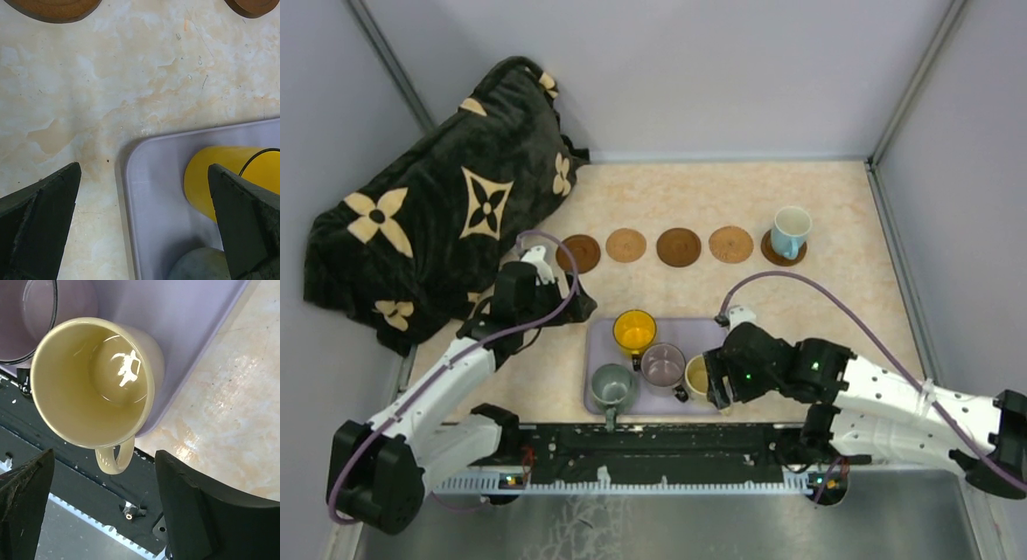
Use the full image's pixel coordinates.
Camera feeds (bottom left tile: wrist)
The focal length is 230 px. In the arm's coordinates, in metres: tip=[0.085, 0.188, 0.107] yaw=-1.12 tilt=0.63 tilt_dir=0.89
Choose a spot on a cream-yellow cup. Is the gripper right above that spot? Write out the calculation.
Cream-yellow cup: pixel (93, 379)
Where the gripper would land: (104, 452)
Offset right in the image: about -0.039 m
Offset up in the image: about 0.036 m
Image right, in the arm's axes = (cos(yaw), sin(yaw)) = (cos(-1.12), sin(-1.12)) = (0.436, -0.900)
Image up, in the arm's axes = (-sin(yaw), cos(yaw)) = (0.900, 0.436)
Move = offset right * image right + offset up * image up = -0.039 * (0.436, -0.900) + 0.036 * (0.900, 0.436) = (0.015, 0.051) m
Target = tip + move = (0.085, 0.188) + (0.015, 0.051) = (0.100, 0.239) m
Length of the move = sqrt(0.015^2 + 0.051^2) = 0.053 m
Lined up (within 0.02 m)? 0.053 >= 0.02, so no
